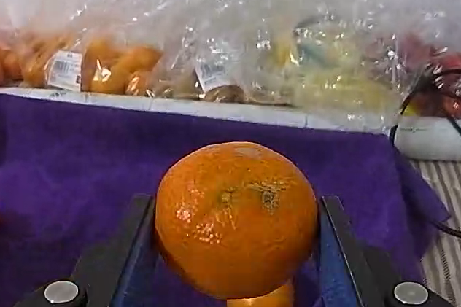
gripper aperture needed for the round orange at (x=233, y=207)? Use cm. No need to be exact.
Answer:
4 centimetres
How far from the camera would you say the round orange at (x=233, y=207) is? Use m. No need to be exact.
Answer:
0.10 metres
